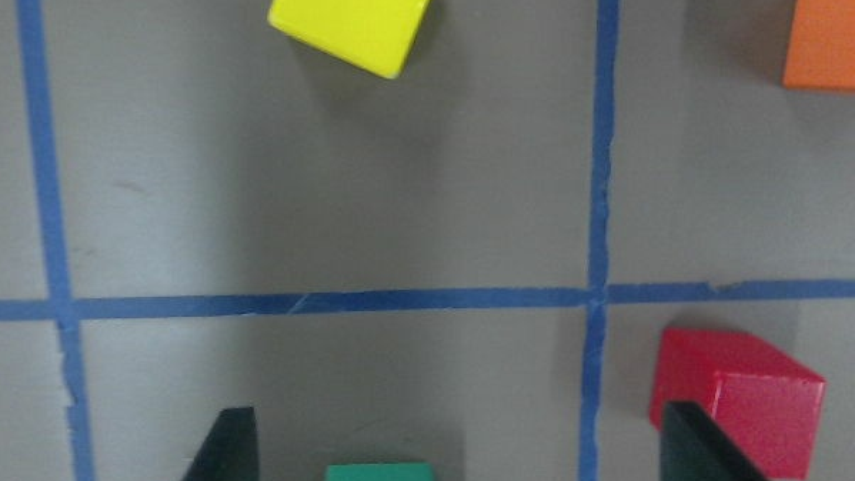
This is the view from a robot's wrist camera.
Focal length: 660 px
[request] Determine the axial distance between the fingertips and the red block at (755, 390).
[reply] 121 millimeters
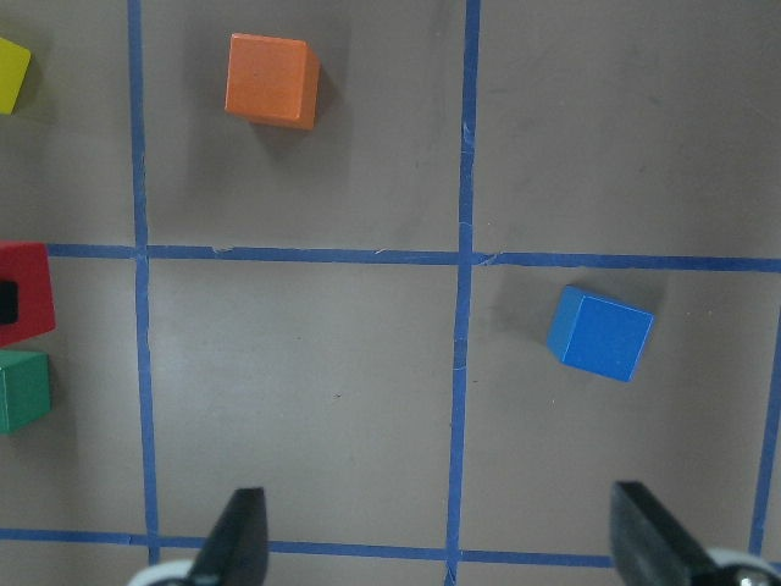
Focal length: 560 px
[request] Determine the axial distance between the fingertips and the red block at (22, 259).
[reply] 143 millimeters
